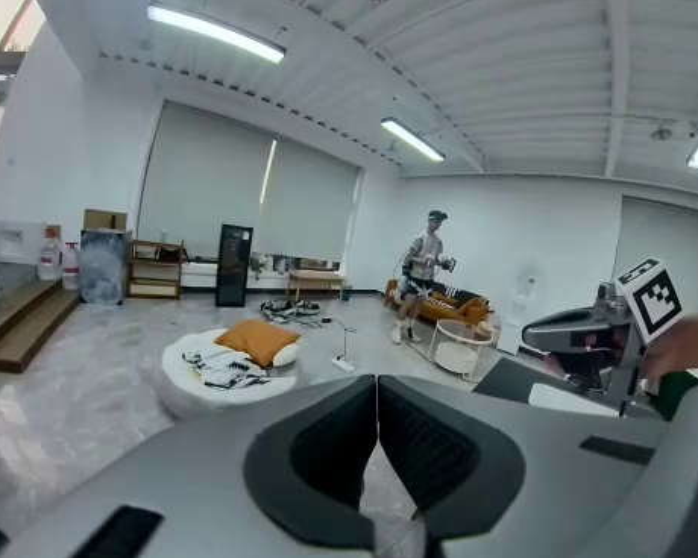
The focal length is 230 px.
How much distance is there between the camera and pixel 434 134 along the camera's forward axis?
277.6cm

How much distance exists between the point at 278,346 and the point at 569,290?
3580mm

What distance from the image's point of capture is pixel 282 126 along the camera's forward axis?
3.116m

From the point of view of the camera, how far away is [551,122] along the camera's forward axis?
1623 millimetres

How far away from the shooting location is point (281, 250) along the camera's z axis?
384.9 centimetres

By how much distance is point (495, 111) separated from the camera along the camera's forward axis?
73.67 inches

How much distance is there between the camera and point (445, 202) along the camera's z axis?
3856 mm

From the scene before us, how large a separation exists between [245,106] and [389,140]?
7.560 ft

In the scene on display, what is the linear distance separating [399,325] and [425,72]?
289.7 centimetres

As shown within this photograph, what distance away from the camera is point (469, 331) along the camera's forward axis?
2.243 m

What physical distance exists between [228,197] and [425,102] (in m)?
2.959

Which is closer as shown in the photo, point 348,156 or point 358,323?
point 358,323

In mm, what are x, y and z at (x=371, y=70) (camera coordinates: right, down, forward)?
(151, -1859, 1591)

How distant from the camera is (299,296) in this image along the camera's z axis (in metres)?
3.796

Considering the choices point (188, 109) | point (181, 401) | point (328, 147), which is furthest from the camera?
point (328, 147)

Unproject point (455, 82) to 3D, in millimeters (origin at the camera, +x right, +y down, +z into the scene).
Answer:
(1005, -1932, 1650)

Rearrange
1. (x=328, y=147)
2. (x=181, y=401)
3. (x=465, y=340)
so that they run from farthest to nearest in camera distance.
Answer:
1. (x=328, y=147)
2. (x=465, y=340)
3. (x=181, y=401)

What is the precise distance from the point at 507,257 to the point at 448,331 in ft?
6.268

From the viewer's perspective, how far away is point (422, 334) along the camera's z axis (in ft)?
10.165

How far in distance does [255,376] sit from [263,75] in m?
3.166

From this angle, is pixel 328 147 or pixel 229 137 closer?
pixel 229 137

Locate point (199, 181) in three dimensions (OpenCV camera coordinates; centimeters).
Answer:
(-215.6, -135.6, 285.5)

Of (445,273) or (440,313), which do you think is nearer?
(440,313)
